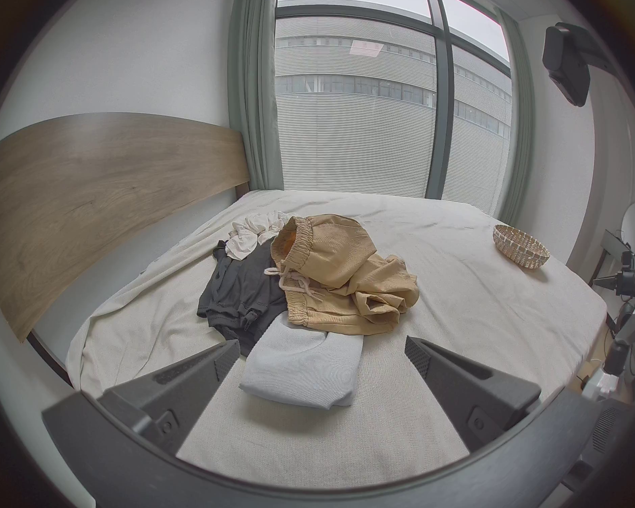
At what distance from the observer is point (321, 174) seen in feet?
4.653

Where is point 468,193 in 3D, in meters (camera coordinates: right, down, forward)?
(1.496, -0.608, 1.338)

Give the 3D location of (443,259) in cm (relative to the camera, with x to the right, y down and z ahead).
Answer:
(38.9, 1.8, 46.4)

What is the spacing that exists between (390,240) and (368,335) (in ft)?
1.273

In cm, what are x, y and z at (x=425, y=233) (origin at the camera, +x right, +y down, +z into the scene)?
(43.2, -8.2, 62.6)

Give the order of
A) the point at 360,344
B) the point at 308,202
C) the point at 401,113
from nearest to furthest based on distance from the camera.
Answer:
the point at 360,344
the point at 308,202
the point at 401,113

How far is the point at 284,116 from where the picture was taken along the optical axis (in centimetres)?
117.5

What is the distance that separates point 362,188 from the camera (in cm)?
147.5

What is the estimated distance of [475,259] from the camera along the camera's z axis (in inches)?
18.26

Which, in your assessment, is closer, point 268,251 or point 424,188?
point 268,251

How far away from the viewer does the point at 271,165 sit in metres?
1.230

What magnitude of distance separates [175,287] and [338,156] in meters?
1.440

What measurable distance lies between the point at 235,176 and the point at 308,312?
114.3 cm

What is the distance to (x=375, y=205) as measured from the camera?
963 millimetres

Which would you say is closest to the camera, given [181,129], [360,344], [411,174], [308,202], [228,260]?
[360,344]

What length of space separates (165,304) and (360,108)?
1.680m

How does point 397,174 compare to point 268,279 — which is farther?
point 397,174

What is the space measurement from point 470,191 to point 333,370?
80.28 inches

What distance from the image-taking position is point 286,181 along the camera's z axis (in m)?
1.449

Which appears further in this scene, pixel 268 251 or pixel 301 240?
pixel 268 251

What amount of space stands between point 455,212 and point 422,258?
82.7 centimetres

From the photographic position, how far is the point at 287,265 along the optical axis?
266 millimetres

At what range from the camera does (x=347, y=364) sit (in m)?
0.193
